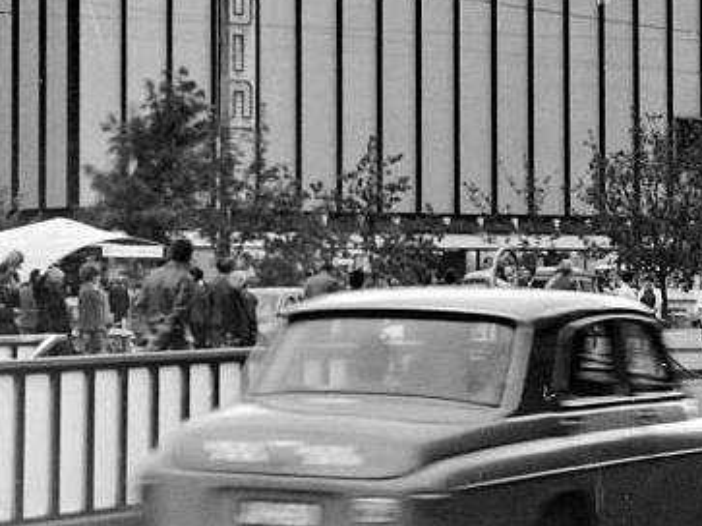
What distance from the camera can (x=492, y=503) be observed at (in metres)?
8.49

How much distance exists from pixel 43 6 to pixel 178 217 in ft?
55.9

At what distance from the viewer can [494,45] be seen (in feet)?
235

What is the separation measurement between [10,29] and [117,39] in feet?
11.5

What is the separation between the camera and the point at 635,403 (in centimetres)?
971

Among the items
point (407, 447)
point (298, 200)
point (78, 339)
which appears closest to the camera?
point (407, 447)

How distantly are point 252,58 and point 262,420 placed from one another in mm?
53004

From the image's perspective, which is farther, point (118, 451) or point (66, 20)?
point (66, 20)

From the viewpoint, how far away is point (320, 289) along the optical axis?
65.8 feet

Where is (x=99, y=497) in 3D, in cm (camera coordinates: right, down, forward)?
(-138, 129, 1219)

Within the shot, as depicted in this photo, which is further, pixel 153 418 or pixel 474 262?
pixel 474 262

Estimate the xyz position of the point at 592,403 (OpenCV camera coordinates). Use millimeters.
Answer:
(1035, 601, 9379)

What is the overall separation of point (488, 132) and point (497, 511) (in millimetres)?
63850

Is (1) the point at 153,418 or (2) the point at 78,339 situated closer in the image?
(1) the point at 153,418

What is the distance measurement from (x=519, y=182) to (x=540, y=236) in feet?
18.0

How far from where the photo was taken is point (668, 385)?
10117 millimetres

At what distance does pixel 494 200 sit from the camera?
2845 inches

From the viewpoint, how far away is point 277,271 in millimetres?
38363

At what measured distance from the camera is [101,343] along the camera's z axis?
25.7m

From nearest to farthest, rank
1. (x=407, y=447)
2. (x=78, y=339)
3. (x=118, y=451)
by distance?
(x=407, y=447)
(x=118, y=451)
(x=78, y=339)

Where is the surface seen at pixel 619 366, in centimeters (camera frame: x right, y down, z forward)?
(120, 46, 977)

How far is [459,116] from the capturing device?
234ft

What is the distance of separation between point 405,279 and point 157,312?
2120cm
